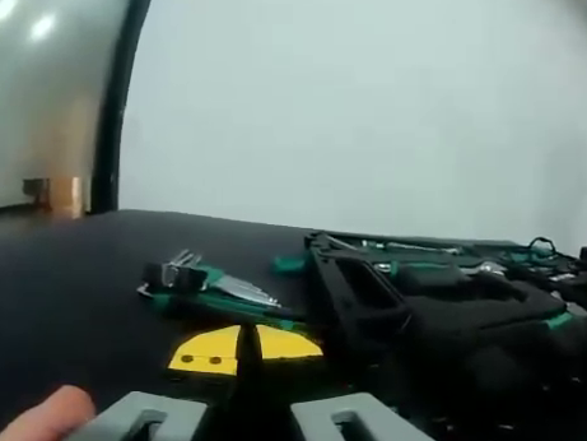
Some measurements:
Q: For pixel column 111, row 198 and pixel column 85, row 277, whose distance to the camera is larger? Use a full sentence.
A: Between pixel column 111, row 198 and pixel column 85, row 277, the one lying at greater depth is pixel column 111, row 198.
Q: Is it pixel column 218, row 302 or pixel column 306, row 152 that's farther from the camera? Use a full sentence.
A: Between pixel column 218, row 302 and pixel column 306, row 152, the more distant from the lens is pixel column 306, row 152.
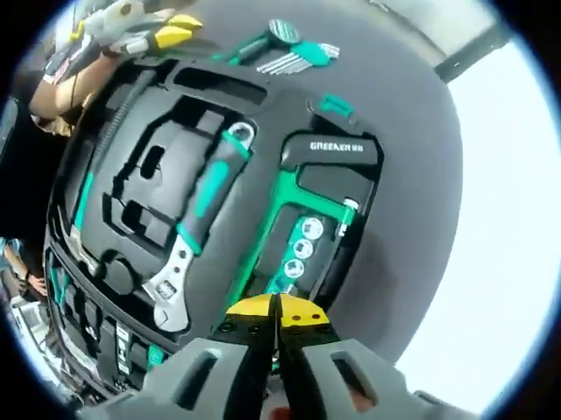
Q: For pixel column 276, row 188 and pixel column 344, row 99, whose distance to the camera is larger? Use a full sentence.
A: Between pixel column 276, row 188 and pixel column 344, row 99, the one lying at greater depth is pixel column 344, row 99.
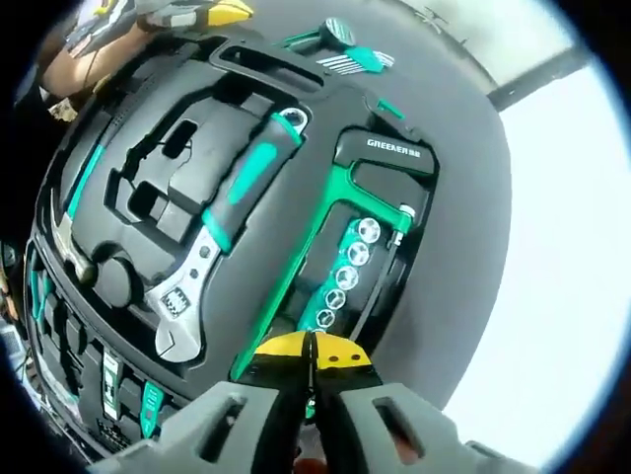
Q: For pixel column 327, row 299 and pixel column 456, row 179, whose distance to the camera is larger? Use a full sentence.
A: Between pixel column 327, row 299 and pixel column 456, row 179, the one lying at greater depth is pixel column 456, row 179.
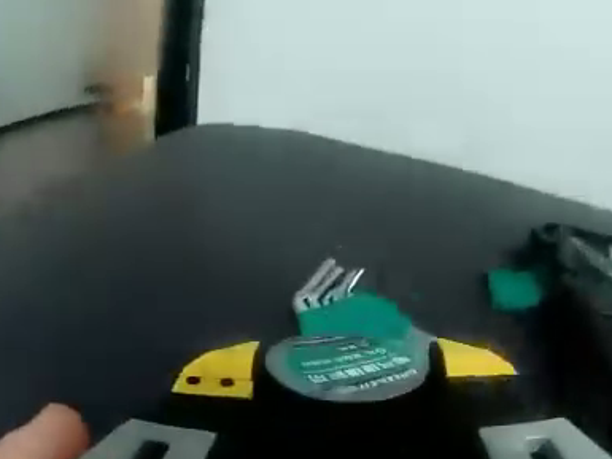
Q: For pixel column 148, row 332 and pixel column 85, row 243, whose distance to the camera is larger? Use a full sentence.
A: Between pixel column 148, row 332 and pixel column 85, row 243, the one lying at greater depth is pixel column 85, row 243.
